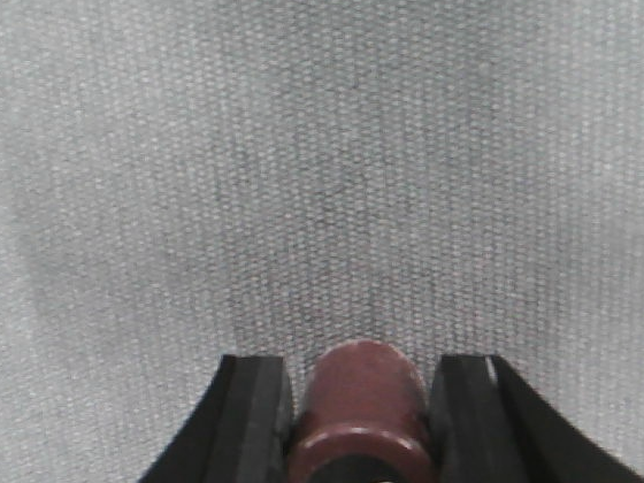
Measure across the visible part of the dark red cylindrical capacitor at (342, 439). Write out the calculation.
Real size: about 2.2 cm
Edge pixels: (293, 439), (428, 439)
Size in the image = 428 - 293 = 135 px
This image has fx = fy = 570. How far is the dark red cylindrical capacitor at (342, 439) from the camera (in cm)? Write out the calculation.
Distance = focal length * real size / size in the image = 570 * 2.2 / 135 = 9.3 cm
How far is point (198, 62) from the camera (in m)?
0.123
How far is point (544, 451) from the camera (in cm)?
7.6
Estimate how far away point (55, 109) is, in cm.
12.7
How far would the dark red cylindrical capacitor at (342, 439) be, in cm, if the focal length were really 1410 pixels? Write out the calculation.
Distance = focal length * real size / size in the image = 1410 * 2.2 / 135 = 23.0 cm
